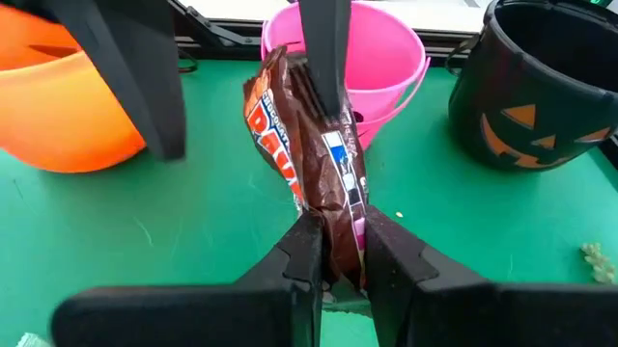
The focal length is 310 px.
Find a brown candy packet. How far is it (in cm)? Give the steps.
Position in the image: (307, 145)
Edge pixels: (267, 57), (364, 245)
Apparent size = sqrt((364 - 267)^2 + (245 - 57)^2) = 212 px
Real size: about 7.1 cm
Depth = focal length * real size / apparent size = 310 * 7.1 / 212 = 10.4 cm
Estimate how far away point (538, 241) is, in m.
0.318
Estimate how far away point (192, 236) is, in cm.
28.1
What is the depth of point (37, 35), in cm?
30.9
